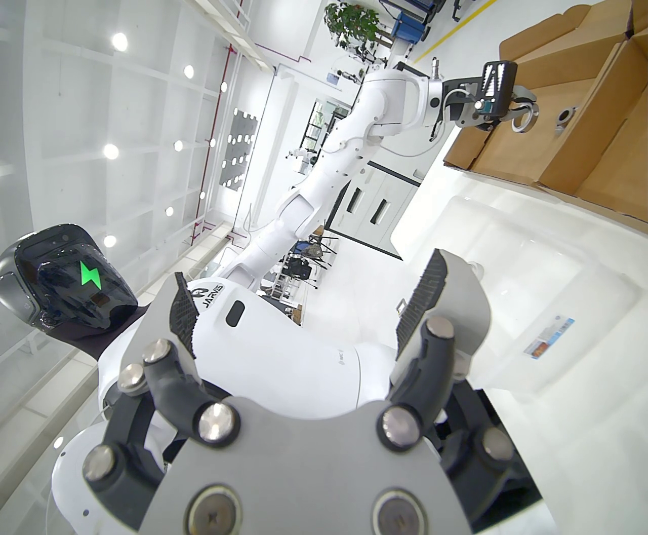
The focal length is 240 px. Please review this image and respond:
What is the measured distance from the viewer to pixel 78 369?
387.3 centimetres

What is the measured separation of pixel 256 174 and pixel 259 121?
1.267 meters

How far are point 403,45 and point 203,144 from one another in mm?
4657

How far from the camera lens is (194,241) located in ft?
21.818

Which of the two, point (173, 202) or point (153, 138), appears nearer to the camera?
point (153, 138)

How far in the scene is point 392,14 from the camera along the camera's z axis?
3840mm

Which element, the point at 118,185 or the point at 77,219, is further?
the point at 118,185

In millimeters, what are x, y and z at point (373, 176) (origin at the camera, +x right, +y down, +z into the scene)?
(268, -361, 1034)

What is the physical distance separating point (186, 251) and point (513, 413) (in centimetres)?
712.7

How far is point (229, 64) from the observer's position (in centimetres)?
550.9

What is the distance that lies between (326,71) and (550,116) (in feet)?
21.572

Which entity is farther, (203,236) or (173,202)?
(203,236)

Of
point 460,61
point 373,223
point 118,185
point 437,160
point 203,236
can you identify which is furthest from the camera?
point 203,236

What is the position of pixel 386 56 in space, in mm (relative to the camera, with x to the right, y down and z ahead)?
(1508, -4023, 4564)

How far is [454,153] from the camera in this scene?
1.936ft

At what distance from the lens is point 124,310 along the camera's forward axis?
478 mm

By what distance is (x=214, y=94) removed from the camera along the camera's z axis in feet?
17.877

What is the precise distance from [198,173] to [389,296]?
559.4 centimetres

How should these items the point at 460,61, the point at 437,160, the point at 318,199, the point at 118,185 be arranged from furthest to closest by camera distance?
the point at 118,185
the point at 460,61
the point at 437,160
the point at 318,199

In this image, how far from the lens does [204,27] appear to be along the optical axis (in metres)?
4.333

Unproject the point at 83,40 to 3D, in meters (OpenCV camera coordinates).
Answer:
(-2.668, -2.622, 2.595)

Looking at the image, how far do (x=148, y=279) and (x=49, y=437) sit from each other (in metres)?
3.212

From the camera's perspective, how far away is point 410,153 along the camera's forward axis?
1.004 m
